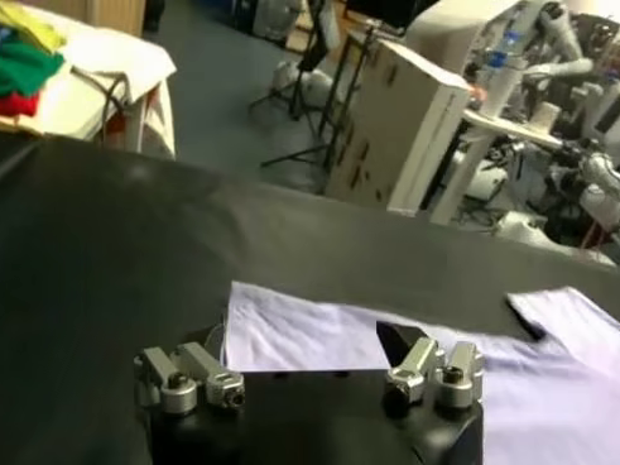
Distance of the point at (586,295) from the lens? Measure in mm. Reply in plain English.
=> Maybe 578 millimetres.
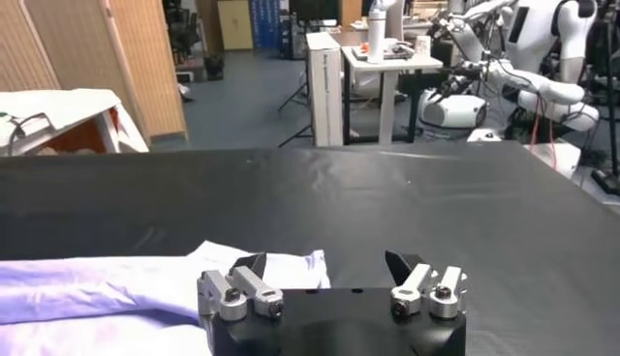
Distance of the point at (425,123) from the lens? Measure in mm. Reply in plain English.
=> Maybe 2687 millimetres.
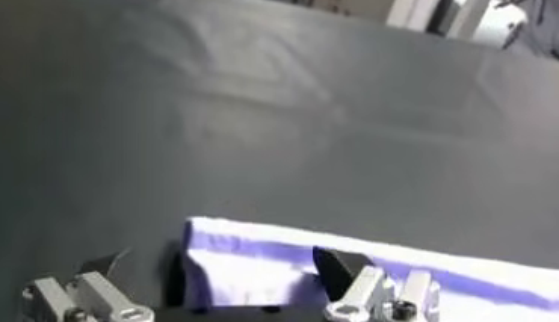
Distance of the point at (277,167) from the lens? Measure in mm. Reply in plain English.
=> Maybe 313 millimetres.
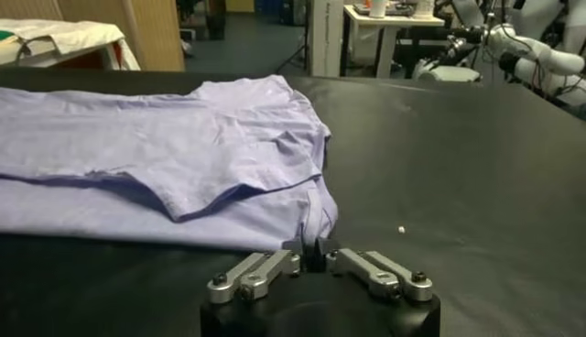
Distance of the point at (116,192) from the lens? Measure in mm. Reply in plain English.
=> Maybe 287 millimetres.
